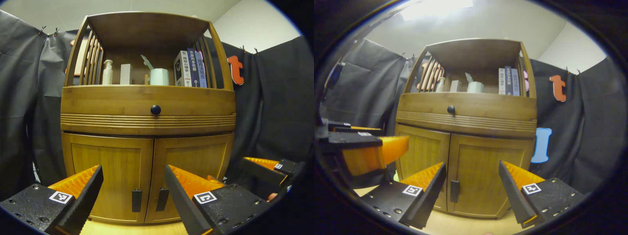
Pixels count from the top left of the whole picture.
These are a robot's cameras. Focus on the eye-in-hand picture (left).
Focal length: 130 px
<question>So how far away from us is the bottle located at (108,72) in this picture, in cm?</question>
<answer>49.4 centimetres from the camera.</answer>
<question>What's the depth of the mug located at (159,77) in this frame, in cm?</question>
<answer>Approximately 45.1 centimetres.</answer>
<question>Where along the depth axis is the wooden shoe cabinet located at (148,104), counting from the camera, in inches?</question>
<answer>12.5 inches or so.</answer>
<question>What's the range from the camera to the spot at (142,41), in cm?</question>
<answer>Close to 58.9 centimetres.</answer>
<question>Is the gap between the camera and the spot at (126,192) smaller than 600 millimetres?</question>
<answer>Yep.</answer>
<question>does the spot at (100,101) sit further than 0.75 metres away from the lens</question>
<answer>Nope.</answer>
